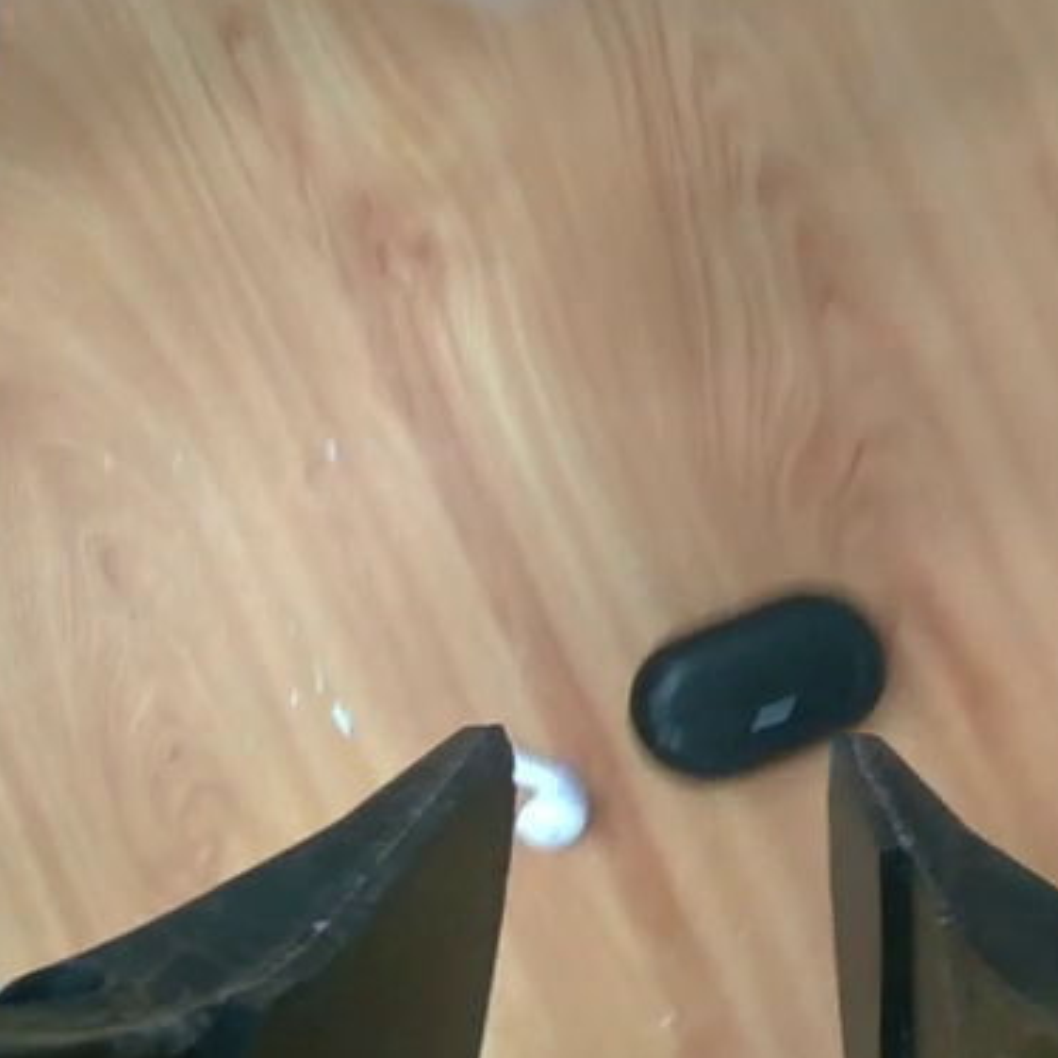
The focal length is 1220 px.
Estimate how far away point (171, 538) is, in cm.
31.7
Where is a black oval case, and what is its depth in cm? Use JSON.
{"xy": [762, 683], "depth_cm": 29.9}
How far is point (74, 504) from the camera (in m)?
0.32
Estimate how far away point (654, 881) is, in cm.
31.9
